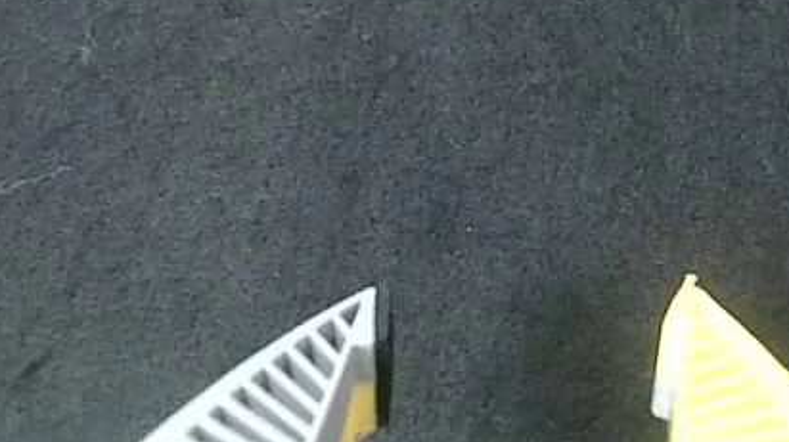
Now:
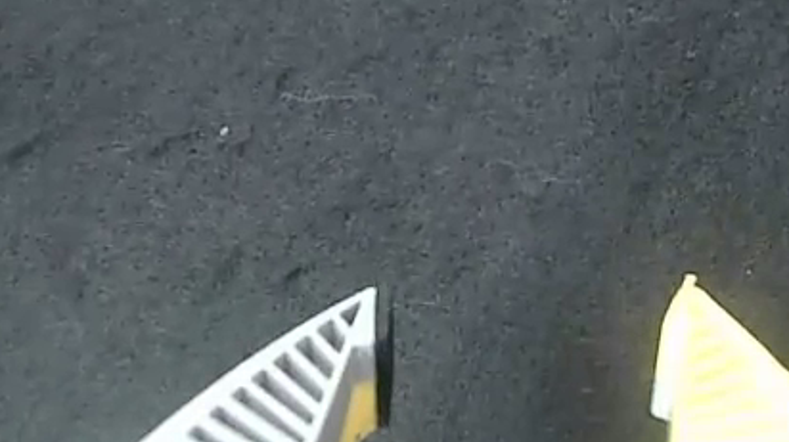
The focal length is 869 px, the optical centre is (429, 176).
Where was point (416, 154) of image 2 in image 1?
[127, 211]
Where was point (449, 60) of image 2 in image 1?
[138, 109]
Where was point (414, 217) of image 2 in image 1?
[140, 275]
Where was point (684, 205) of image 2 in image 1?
[395, 183]
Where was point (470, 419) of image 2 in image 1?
out of view
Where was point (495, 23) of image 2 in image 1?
[175, 60]
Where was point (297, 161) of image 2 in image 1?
[9, 255]
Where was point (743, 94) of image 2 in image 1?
[426, 61]
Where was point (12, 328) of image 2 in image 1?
out of view
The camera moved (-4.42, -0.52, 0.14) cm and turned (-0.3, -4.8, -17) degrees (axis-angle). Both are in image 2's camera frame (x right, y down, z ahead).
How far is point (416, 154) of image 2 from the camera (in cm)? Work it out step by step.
Match in image 1: (127, 211)
Lens distortion: small
With the camera's turn undone = (127, 211) rotated by (0.3, 4.8, 17) degrees = (209, 129)
Shift in x = 209 − 416 = -207 px
Pixels from centre = 209 − 429 = -220 px
Depth = (focal length × move right − pixels from centre × move ahead) ÷ shift = (869 × (-4.42) − (-220) × 0.14) ÷ (-207) = (-3840.98 − (-30.8)) ÷ (-207) = -3810.18 ÷ (-207) = 18.4 cm
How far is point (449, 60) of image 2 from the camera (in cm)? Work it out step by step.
Match in image 1: (138, 109)
Lens distortion: small
With the camera's turn undone = (138, 109) rotated by (0.3, 4.8, 17) degrees = (248, 36)
Shift in x = 248 − 449 = -201 px
Pixels from centre = 248 − 429 = -181 px
Depth = (focal length × move right − pixels from centre × move ahead) ÷ shift = (869 × (-4.42) − (-181) × 0.14) ÷ (-201) = (-3840.98 − (-25.34)) ÷ (-201) = -3815.64 ÷ (-201) = 19.0 cm
